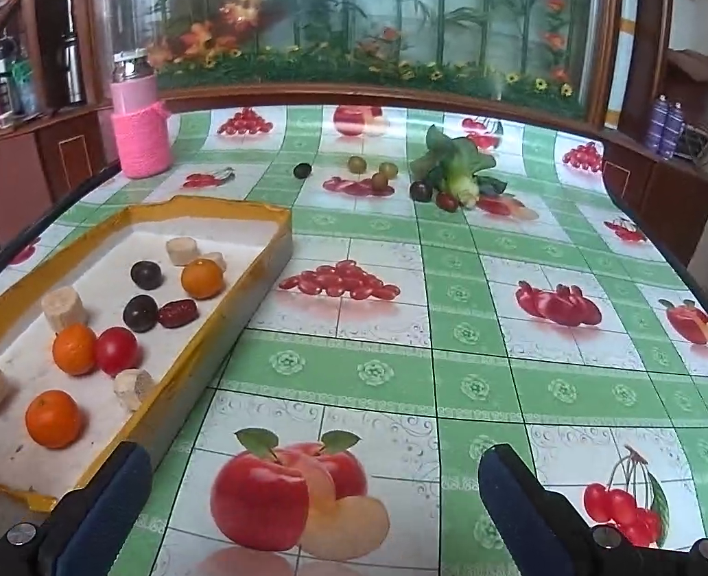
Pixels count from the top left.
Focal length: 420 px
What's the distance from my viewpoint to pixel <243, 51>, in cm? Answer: Roughly 122.1 centimeters from the viewpoint.
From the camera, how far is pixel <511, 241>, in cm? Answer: Somewhere near 43.1 centimeters.
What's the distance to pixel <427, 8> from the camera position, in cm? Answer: Approximately 115.7 centimeters.
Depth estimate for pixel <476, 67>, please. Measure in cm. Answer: I'd say 126.3 centimeters.
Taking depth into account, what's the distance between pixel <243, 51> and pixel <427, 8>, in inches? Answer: They're about 24.6 inches apart.
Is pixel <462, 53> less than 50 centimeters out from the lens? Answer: no
